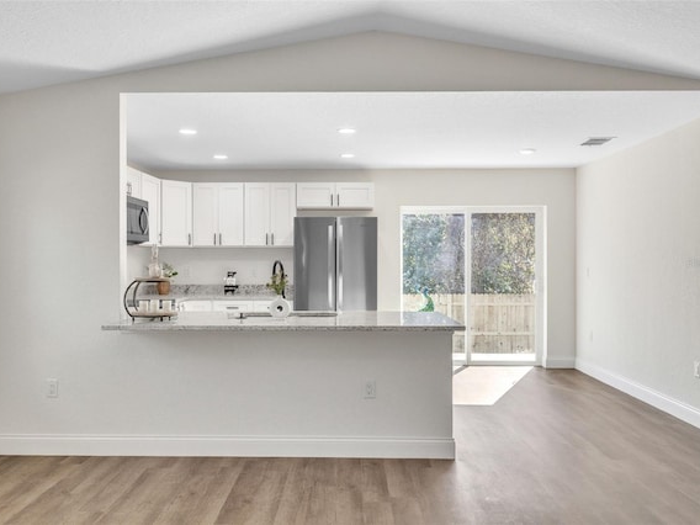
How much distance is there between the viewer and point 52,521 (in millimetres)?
2703

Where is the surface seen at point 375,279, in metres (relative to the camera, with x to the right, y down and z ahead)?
(0.27, 0.18, 6.12)

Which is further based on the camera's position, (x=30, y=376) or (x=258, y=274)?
(x=258, y=274)

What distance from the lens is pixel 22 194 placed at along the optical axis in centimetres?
364

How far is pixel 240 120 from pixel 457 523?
308 cm

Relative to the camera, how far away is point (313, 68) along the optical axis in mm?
3613

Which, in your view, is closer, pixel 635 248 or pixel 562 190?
pixel 635 248

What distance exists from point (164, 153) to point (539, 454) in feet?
14.0

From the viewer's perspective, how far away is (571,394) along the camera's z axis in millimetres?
5414

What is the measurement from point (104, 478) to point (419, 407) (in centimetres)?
192

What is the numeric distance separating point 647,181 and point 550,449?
8.98 ft

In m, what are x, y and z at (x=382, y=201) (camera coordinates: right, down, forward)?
(0.38, -0.72, 6.75)

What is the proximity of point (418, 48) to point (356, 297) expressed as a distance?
304 cm

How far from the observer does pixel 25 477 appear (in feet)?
10.6

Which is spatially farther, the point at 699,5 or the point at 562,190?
the point at 562,190

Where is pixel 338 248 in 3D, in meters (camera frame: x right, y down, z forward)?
(-0.13, -0.15, 6.09)

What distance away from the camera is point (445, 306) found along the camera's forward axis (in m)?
6.97

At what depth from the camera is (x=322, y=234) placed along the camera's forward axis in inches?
239

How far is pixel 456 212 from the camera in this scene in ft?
22.9

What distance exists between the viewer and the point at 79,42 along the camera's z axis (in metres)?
3.10

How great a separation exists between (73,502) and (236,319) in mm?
1359

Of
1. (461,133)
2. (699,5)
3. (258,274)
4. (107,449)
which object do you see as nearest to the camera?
(699,5)

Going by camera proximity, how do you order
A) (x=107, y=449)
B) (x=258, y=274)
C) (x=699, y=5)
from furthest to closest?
(x=258, y=274), (x=107, y=449), (x=699, y=5)
